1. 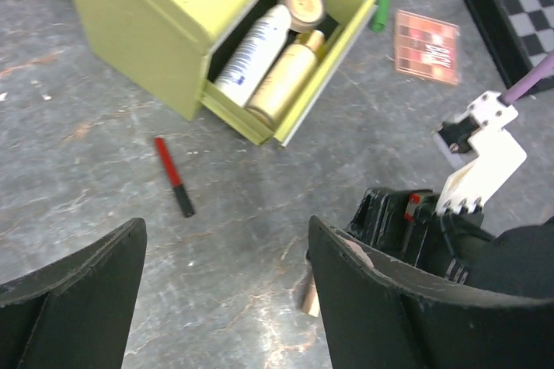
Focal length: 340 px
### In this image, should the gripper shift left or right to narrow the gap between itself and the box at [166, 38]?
Left.

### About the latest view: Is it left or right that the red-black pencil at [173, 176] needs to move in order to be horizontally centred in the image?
Right.

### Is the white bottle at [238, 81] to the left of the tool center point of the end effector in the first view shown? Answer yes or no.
No.

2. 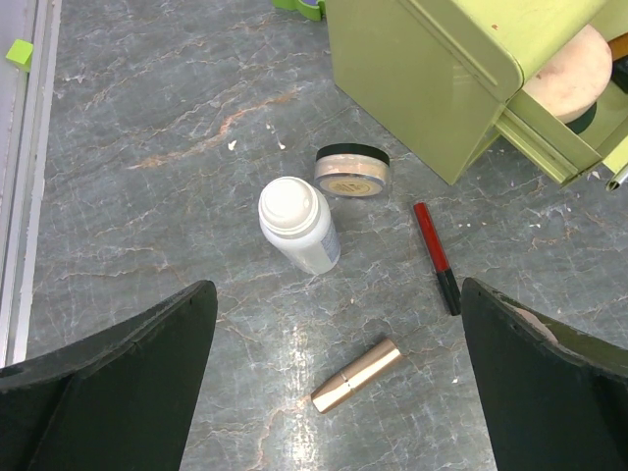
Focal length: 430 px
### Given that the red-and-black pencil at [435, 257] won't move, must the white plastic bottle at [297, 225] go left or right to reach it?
Right.

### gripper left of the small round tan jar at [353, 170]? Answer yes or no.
Yes.

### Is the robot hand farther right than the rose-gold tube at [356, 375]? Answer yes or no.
No.

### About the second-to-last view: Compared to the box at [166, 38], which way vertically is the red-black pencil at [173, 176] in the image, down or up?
Down.

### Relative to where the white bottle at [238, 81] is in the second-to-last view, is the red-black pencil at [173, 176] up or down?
Down.

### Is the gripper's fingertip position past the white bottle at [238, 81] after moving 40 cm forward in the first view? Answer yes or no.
Yes.

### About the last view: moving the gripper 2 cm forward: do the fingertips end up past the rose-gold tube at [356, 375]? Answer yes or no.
No.

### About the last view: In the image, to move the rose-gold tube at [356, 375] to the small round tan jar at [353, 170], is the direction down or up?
Up.

